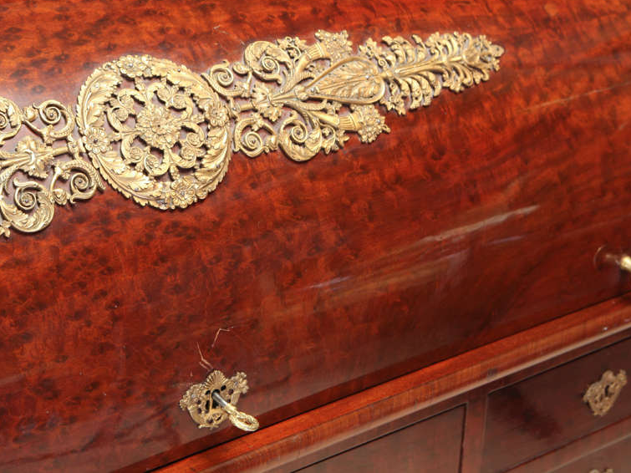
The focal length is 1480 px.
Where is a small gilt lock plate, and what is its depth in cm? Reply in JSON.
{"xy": [218, 401], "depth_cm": 110.1}
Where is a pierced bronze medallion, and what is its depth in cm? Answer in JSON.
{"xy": [88, 147], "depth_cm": 106.1}
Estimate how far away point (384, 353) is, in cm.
117.1
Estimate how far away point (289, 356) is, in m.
1.125
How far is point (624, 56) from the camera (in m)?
1.259
